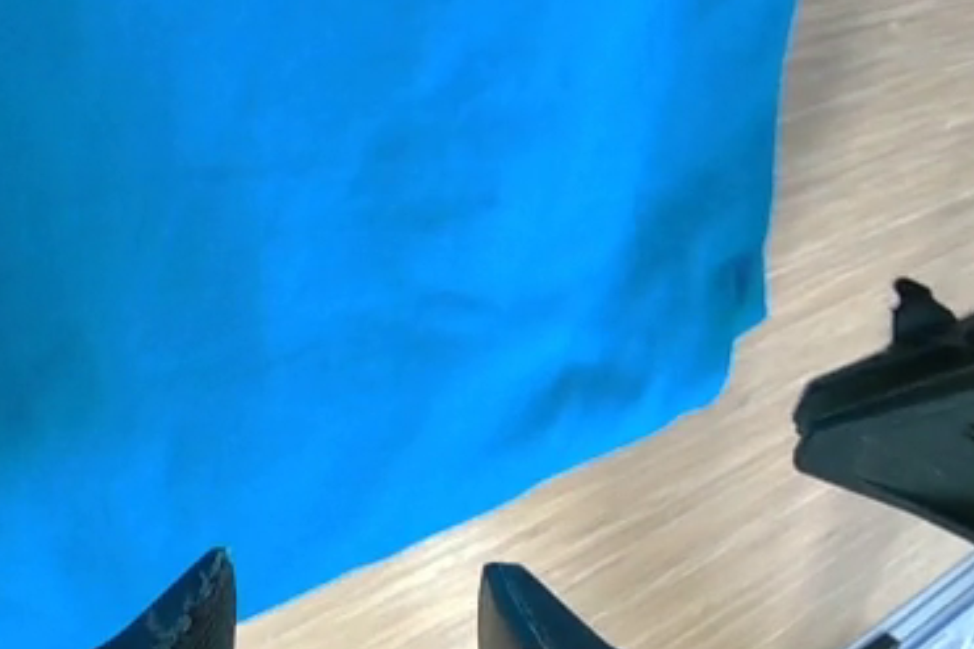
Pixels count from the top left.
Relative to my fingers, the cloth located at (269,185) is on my left.
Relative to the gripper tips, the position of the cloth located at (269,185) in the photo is higher.
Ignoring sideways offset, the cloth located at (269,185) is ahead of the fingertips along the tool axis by 62 mm.
